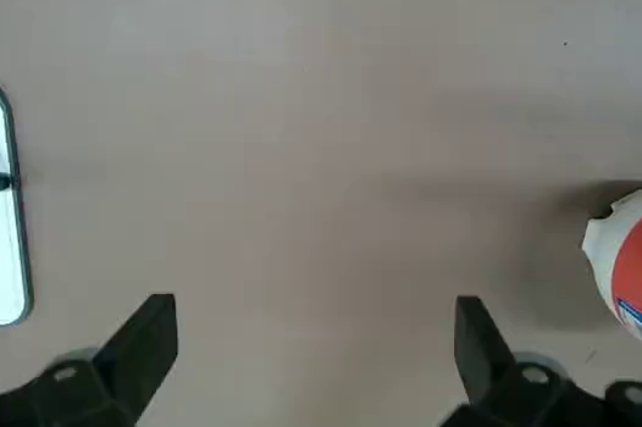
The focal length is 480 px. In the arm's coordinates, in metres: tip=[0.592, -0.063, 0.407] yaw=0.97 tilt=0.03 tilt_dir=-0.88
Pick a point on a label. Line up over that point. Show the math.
Label: pixel (632, 319)
Spot straight below the gripper: (345, 138)
Gap right in the picture ≈ 0.282 m
Gap up in the picture ≈ -0.164 m
Picture right, in the arm's axes = (cos(yaw), sin(yaw)) = (cos(0.97), sin(0.97)) = (0.565, 0.825)
Picture up, in the arm's axes = (-sin(yaw), cos(yaw)) = (-0.825, 0.565)
Move = gap right × picture right + gap up × picture up = 0.282 × (0.565, 0.825) + (-0.164) × (-0.825, 0.565) = (0.295, 0.140) m
New position = tip + move = (0.592, -0.063) + (0.295, 0.140) = (0.887, 0.077) m
Distance to move = √(0.295² + 0.140²) = 0.327 m
Lined up already (within 0.02 m)? 0.327 ≥ 0.02, so no
